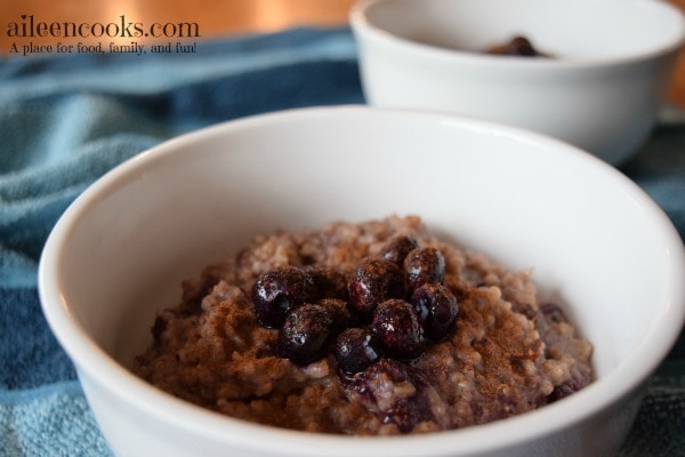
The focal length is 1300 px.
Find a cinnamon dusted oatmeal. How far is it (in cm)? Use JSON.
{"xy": [363, 336], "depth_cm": 25.9}
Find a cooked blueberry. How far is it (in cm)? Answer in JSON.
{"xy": [280, 294], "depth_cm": 27.1}
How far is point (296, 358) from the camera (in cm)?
26.1
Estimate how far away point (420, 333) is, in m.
0.261
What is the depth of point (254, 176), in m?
0.321
